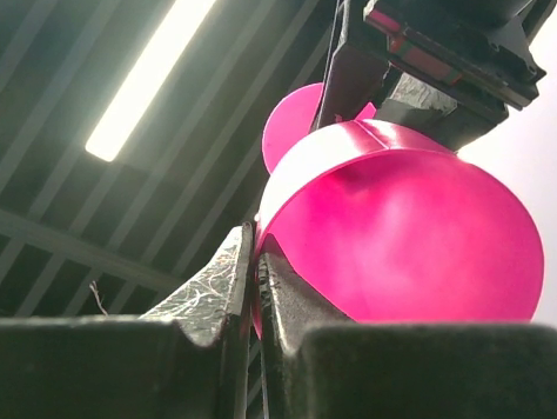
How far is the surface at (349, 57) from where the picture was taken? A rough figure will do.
18 cm
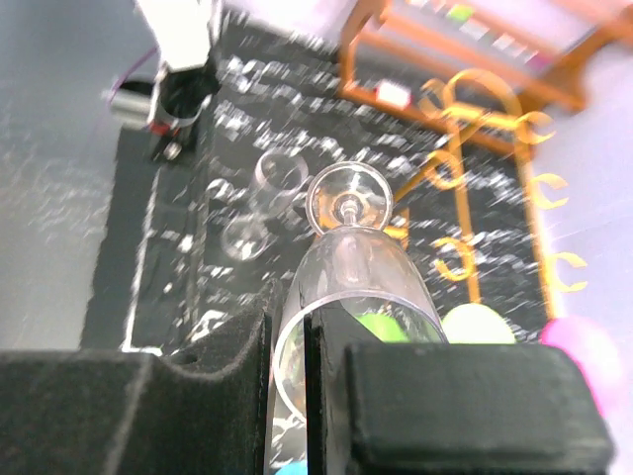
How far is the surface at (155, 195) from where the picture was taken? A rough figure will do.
57 cm
